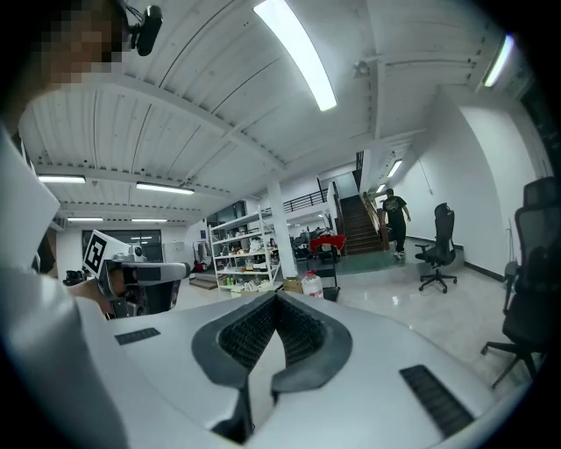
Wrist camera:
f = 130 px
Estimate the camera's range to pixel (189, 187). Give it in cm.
roughly 282.2 cm
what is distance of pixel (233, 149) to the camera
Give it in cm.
roughly 208.8 cm
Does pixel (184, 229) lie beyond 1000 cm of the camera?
no
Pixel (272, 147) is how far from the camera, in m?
roughly 2.246 m
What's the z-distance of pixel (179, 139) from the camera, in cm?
roughly 150.2 cm
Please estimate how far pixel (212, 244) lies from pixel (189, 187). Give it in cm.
roughly 168.4 cm
